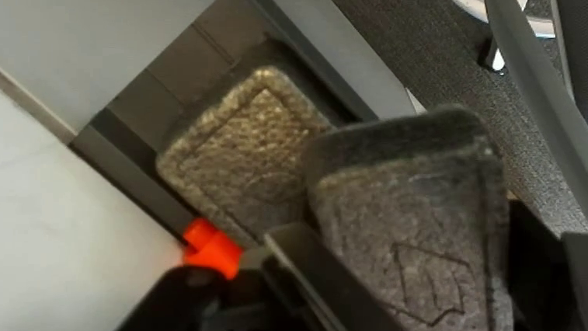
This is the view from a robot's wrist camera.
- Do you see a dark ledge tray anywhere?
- yes
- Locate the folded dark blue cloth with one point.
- no folded dark blue cloth visible
